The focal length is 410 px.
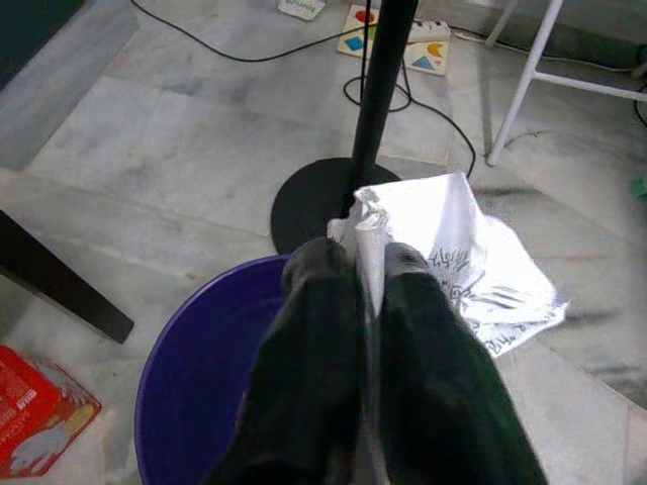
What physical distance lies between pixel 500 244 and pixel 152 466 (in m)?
0.317

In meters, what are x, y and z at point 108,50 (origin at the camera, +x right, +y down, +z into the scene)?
(-0.489, -0.428, 0.921)

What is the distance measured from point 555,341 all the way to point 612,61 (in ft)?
2.519

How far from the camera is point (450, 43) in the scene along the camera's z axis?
102.9 centimetres

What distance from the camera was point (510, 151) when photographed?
34.68 inches

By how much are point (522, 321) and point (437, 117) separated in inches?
34.31

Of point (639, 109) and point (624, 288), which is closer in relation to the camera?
point (624, 288)

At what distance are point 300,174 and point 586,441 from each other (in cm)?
65.2

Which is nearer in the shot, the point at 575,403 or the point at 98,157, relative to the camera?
the point at 575,403

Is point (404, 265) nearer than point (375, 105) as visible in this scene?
Yes

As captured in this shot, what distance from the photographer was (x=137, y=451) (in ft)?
1.007

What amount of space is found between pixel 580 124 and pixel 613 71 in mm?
228

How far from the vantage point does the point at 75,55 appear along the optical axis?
0.905m

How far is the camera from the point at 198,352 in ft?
1.352

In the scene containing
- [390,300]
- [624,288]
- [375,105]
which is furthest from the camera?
[624,288]

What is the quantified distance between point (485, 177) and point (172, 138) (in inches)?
25.53

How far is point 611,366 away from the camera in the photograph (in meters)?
0.689

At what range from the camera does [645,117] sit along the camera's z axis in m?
0.948

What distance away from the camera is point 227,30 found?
3.215ft

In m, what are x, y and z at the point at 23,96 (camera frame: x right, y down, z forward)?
(-0.626, -0.296, 0.847)

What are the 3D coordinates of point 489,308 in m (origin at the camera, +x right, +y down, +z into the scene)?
(0.046, 0.019, 0.113)

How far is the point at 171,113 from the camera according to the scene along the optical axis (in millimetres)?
855

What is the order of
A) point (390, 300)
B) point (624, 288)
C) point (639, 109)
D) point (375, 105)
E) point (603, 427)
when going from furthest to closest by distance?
point (639, 109)
point (624, 288)
point (603, 427)
point (375, 105)
point (390, 300)
